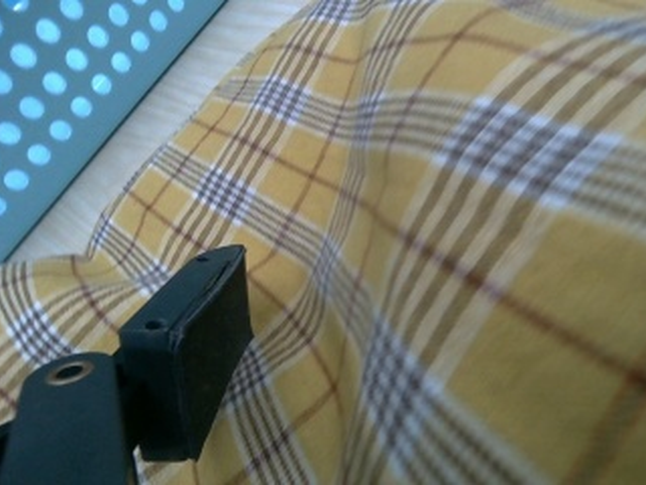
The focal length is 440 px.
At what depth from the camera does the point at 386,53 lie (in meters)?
0.09

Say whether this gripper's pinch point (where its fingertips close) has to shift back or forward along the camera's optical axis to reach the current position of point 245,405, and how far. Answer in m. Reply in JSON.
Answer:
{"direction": "back", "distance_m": 0.024}

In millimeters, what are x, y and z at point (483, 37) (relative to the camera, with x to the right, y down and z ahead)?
(24, -30, 63)

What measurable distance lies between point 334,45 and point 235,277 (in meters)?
0.07

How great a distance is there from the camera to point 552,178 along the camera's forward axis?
44 mm

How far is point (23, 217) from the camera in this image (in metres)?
0.22

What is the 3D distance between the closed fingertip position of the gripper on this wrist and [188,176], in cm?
6.7

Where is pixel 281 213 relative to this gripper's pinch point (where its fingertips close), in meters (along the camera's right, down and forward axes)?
(-0.027, -0.016, 0.004)

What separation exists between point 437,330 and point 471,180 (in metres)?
0.02

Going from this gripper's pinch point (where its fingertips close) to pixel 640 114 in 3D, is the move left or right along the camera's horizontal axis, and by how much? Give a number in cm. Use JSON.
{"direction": "right", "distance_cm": 1.6}

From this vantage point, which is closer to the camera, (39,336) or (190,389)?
(190,389)

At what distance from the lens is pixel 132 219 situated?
0.14 meters

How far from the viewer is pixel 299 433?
0.08m

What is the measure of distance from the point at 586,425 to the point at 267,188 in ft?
0.32

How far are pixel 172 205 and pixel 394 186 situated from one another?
0.288 ft

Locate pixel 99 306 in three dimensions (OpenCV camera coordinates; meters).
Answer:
(-0.054, 0.016, 0.111)

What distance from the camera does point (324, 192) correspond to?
4.27 inches

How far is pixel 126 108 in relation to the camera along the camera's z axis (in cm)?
23.7

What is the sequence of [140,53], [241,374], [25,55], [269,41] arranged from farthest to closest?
[140,53] → [25,55] → [269,41] → [241,374]

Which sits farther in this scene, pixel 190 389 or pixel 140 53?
pixel 140 53

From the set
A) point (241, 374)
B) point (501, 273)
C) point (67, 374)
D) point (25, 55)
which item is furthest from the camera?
point (25, 55)

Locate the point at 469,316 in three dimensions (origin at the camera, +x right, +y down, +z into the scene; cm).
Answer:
(1.5, 0.7, 4.3)

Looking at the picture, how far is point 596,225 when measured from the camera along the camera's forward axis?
3.8cm

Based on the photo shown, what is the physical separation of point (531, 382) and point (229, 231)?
0.10 metres

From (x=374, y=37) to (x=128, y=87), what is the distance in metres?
0.18

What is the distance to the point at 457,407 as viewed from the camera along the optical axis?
4.0cm

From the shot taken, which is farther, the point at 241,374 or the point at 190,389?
the point at 241,374
